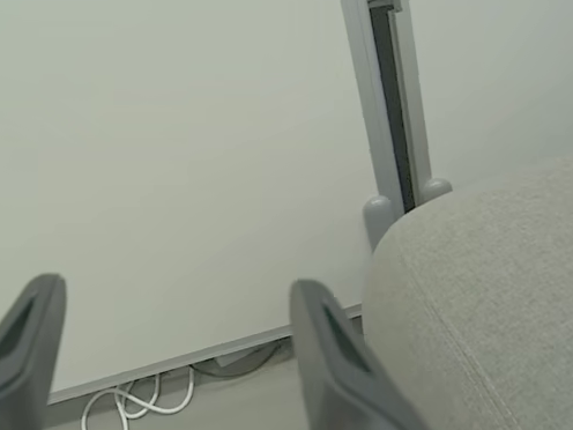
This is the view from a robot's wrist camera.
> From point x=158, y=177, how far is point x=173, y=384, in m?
The distance is about 0.378 m.
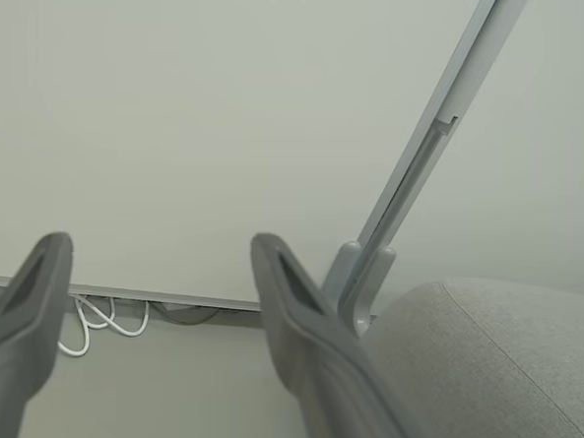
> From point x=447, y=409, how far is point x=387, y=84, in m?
The distance is about 0.473 m.
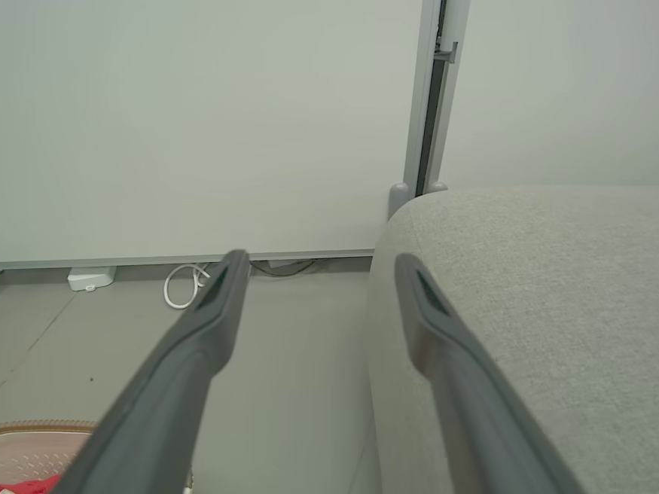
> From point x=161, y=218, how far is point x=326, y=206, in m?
The distance is about 0.349 m.
